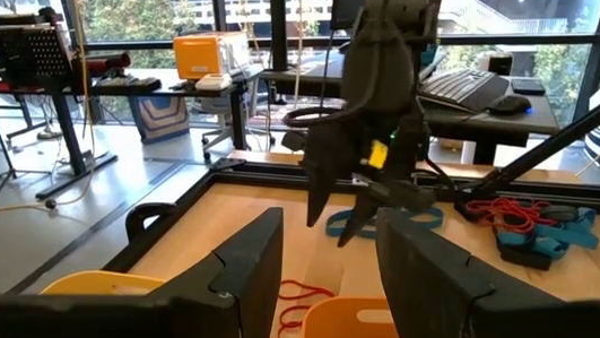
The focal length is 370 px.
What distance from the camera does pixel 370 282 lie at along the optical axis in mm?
471

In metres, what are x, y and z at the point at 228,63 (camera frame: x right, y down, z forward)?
(-0.430, -0.634, 2.190)

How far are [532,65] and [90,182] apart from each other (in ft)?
12.264

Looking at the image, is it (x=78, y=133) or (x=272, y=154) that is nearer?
(x=272, y=154)

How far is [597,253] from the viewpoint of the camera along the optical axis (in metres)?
0.508

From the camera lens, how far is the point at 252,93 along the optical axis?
264.8cm

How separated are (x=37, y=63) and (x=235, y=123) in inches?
45.81

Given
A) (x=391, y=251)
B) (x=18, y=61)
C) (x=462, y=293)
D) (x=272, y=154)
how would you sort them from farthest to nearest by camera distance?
(x=18, y=61) > (x=272, y=154) > (x=391, y=251) > (x=462, y=293)

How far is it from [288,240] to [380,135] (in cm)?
26.6

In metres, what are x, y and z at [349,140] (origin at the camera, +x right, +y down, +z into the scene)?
(0.047, -0.027, 0.347)

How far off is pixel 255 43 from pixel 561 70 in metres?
2.609

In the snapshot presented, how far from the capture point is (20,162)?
3094 mm

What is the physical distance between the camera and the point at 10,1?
120.43 inches

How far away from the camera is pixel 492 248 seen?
525 mm

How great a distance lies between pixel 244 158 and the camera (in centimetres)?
80.6

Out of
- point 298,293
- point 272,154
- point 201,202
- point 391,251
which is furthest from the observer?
point 272,154

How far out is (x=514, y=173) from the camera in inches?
23.64

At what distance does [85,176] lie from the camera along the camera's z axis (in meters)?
2.815

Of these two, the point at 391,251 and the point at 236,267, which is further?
the point at 391,251

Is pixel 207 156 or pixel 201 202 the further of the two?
pixel 207 156

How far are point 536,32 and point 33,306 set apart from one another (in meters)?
3.763

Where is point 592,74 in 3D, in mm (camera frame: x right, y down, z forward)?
(2445, -793, 3011)

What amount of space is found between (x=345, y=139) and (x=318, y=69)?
2.514ft
